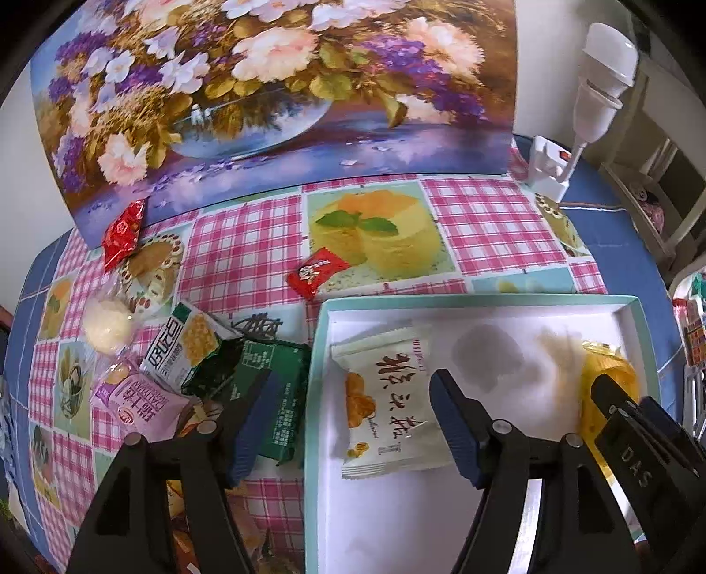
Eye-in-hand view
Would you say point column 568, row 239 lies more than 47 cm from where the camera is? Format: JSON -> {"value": false}
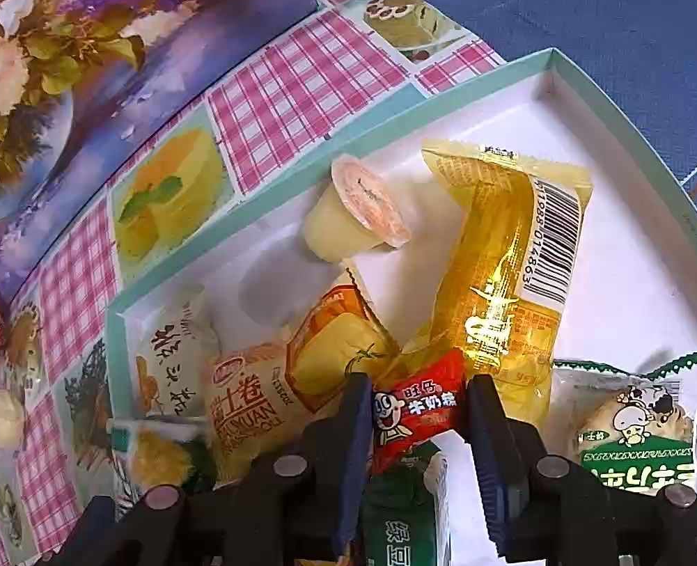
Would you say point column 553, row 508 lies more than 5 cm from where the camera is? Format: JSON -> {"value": true}
